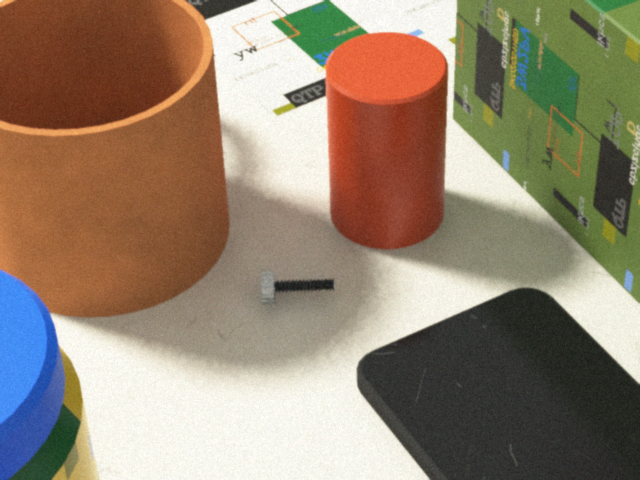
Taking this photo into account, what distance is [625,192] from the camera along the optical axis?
0.505m

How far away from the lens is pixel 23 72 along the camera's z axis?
0.549m

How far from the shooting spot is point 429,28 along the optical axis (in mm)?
649

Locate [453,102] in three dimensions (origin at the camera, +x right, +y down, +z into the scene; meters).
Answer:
(0.052, -0.054, 0.596)

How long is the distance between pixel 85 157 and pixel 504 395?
0.497ft

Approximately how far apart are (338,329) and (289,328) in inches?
0.66

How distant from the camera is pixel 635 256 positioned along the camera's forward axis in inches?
20.19

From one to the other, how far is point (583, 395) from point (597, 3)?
0.124 meters

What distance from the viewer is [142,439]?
0.484m

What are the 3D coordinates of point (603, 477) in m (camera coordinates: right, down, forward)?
(0.085, 0.071, 0.456)

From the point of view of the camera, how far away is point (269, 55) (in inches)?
25.12

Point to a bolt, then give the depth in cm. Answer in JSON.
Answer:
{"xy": [291, 285], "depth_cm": 52.4}

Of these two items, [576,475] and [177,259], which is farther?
[177,259]

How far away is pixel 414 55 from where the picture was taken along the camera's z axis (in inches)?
20.49

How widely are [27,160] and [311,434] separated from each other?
0.125 m

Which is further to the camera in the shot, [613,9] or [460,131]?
[460,131]

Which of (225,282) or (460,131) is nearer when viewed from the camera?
(225,282)

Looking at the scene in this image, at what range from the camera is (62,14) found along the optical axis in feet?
1.782
